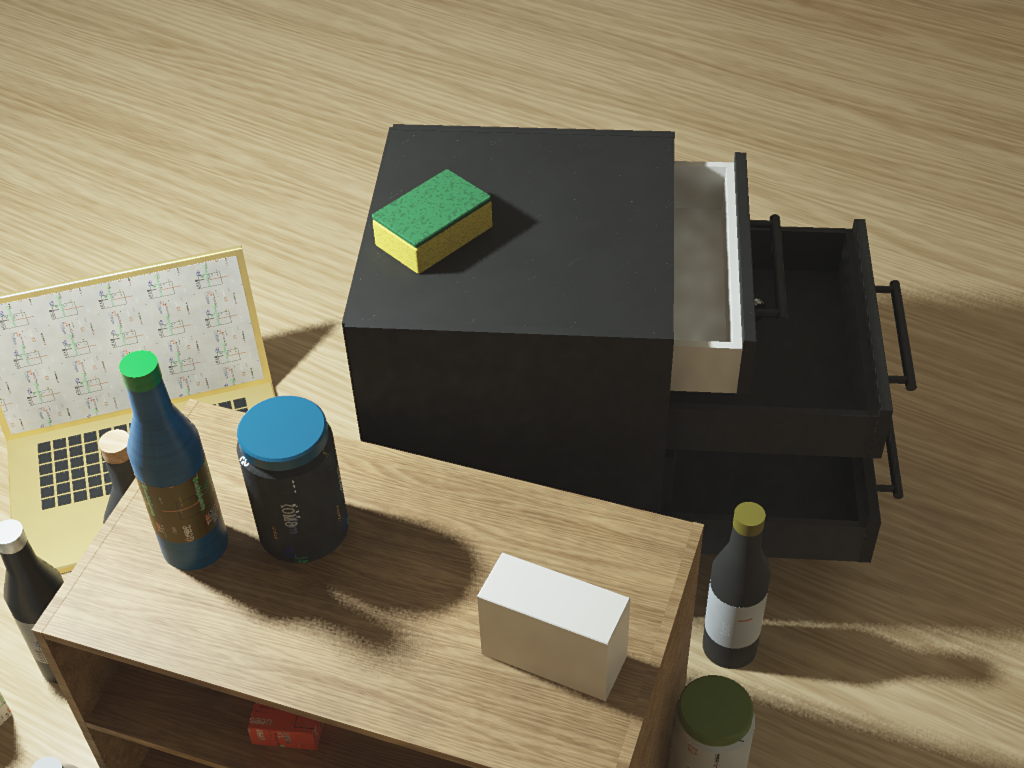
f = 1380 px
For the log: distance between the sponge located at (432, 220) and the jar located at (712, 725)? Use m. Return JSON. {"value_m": 0.54}
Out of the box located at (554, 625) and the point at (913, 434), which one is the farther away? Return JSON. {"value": "point at (913, 434)"}
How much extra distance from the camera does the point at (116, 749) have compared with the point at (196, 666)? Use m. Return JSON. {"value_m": 0.21}
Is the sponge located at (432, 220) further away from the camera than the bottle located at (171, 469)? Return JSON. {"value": true}
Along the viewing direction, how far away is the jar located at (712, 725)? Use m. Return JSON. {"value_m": 1.29}
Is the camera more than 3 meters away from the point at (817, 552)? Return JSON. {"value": false}
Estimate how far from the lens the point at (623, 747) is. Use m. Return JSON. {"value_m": 1.10}
